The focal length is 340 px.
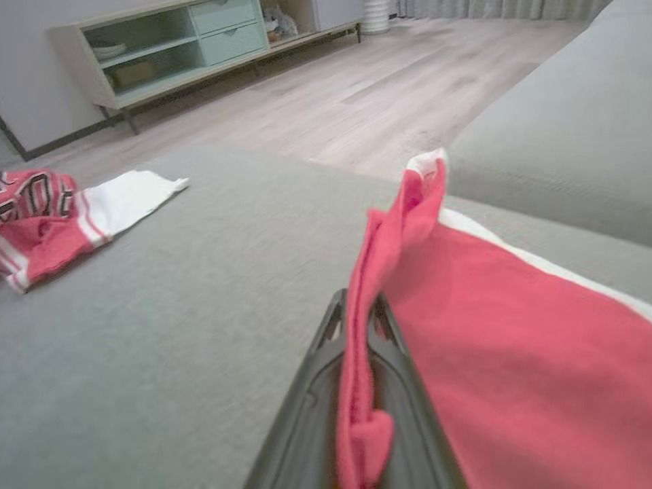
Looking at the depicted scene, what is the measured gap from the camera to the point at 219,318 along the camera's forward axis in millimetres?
245

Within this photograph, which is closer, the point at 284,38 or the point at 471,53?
the point at 471,53

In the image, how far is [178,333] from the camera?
0.796 feet

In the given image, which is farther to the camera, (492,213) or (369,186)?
(369,186)

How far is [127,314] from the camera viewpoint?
0.269 m

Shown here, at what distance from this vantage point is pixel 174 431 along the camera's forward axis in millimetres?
188

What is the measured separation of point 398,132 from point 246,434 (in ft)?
4.453

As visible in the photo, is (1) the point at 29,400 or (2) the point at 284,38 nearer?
(1) the point at 29,400

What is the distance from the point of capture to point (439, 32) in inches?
106.18

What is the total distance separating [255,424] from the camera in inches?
7.08

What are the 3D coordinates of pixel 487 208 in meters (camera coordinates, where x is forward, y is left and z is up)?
(0.322, -0.159, 0.036)

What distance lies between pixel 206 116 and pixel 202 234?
5.896ft

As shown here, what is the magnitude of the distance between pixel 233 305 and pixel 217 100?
84.45 inches

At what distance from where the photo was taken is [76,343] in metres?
0.258

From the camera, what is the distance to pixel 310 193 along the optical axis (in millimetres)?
373

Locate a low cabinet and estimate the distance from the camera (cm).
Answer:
[191, 47], 199.3 cm

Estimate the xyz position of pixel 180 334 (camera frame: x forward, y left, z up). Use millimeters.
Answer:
(241, 102, -64)

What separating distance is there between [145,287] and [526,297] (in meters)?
0.289
